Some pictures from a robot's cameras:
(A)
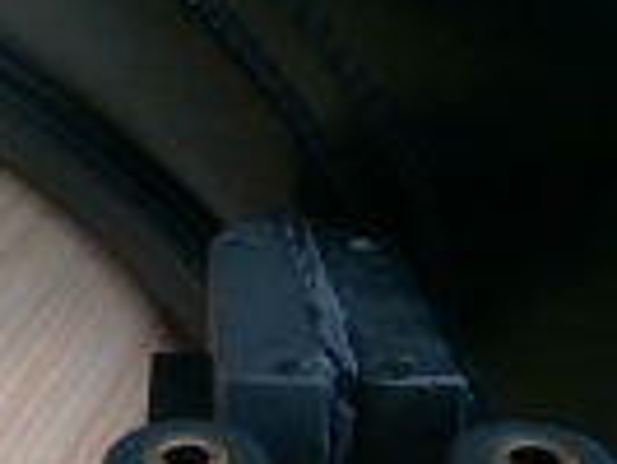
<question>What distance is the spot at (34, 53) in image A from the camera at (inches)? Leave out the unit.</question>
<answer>4.8</answer>
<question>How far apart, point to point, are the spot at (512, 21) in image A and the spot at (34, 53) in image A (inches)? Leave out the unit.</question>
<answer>2.2</answer>
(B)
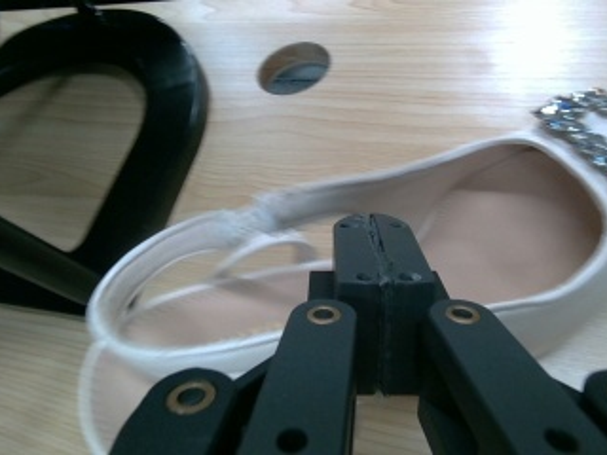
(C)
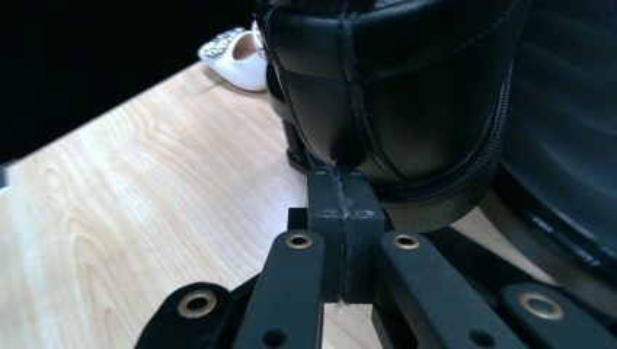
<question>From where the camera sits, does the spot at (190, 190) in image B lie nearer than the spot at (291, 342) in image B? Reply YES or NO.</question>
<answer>NO</answer>
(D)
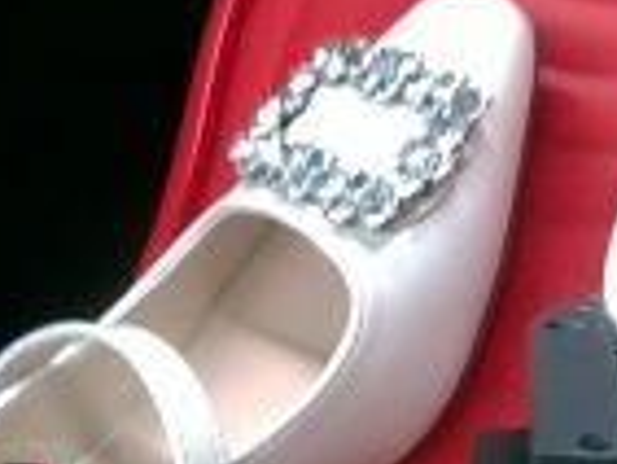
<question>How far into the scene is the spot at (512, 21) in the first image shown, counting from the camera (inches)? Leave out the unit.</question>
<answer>4.2</answer>
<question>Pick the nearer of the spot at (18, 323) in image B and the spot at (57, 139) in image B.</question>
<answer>spot at (18, 323) in image B</answer>
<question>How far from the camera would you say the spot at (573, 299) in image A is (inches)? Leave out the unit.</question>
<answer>3.9</answer>
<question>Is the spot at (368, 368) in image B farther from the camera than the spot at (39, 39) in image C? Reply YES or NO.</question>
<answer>NO</answer>
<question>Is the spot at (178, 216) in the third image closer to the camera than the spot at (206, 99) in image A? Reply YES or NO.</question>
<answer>NO</answer>
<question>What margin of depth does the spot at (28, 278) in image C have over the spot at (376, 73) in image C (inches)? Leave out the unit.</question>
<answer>7.0</answer>
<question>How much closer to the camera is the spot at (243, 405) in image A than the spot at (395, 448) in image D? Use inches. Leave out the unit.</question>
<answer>4.9</answer>
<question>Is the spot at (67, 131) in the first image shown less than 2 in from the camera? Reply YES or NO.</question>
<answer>NO</answer>
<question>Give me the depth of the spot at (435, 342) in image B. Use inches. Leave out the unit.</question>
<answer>2.7</answer>
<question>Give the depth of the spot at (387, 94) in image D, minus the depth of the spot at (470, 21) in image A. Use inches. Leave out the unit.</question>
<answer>3.8</answer>
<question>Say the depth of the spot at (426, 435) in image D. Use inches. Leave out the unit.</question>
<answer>8.5</answer>
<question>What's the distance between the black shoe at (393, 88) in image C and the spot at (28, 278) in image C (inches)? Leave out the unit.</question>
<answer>13.4</answer>
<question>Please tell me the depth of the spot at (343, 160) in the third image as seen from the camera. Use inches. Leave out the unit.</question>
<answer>4.4</answer>
